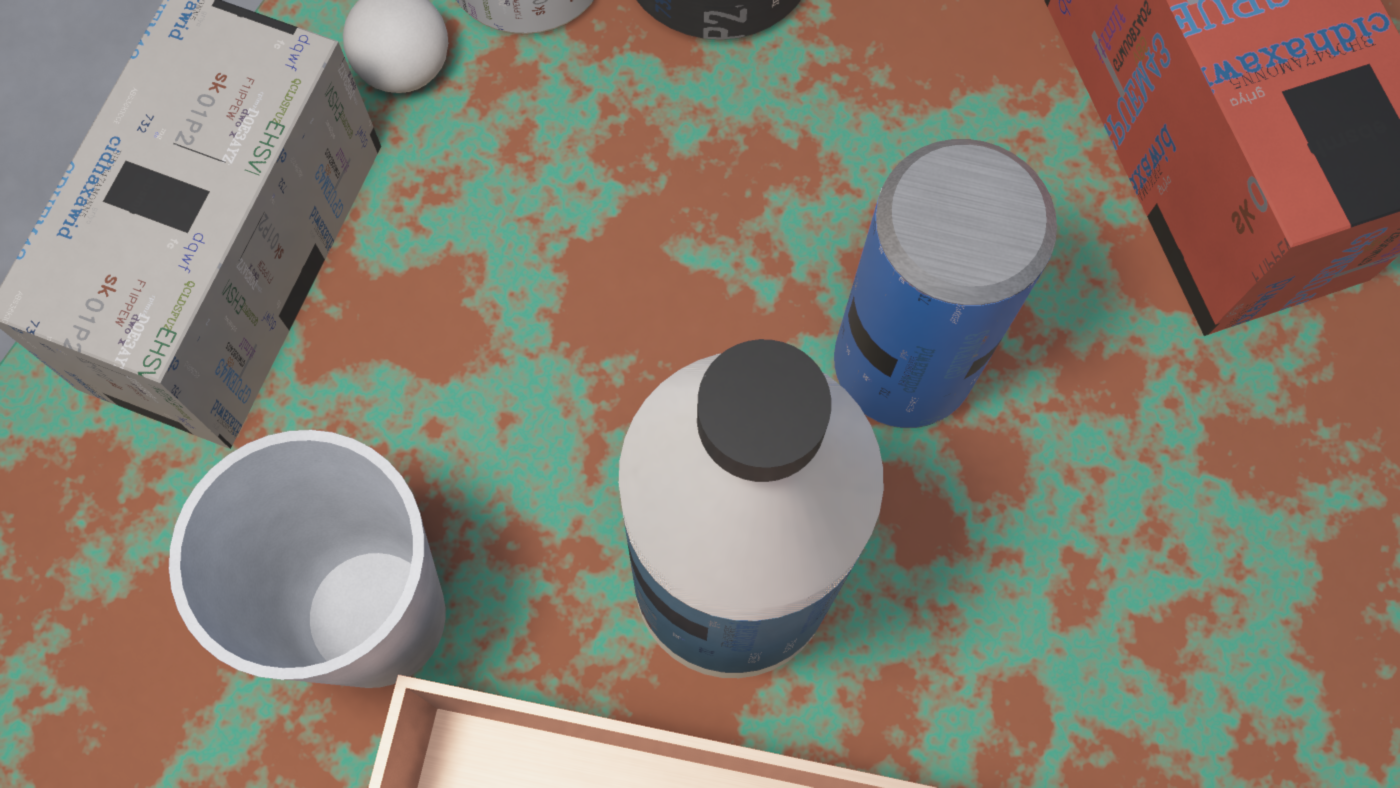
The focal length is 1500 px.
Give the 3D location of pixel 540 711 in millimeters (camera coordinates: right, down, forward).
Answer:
(-49, 97, 456)

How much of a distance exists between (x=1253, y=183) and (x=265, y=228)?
33.1 cm

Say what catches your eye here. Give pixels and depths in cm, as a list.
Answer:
- ball (395, 43): 55.9 cm
- bottle (746, 505): 35.6 cm

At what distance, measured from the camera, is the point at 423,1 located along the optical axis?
1.867 feet

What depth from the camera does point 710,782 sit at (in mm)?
511

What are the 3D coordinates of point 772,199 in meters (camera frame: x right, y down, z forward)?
(0.028, -0.076, 0.582)

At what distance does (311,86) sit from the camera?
19.88 inches

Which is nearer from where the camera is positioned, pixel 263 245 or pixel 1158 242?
pixel 263 245

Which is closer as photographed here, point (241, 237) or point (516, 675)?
point (241, 237)

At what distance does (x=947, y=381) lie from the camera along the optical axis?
0.499m

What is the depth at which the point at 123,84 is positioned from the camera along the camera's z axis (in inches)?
19.85

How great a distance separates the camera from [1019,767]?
1.697 feet

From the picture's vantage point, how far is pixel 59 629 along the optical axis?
0.527 meters

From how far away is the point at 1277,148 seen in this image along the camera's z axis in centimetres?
49.5

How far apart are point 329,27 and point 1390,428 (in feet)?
1.440

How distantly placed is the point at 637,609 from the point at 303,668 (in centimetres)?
14.8

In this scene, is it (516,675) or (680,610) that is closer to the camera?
(680,610)

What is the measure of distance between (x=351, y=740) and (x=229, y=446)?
116 millimetres
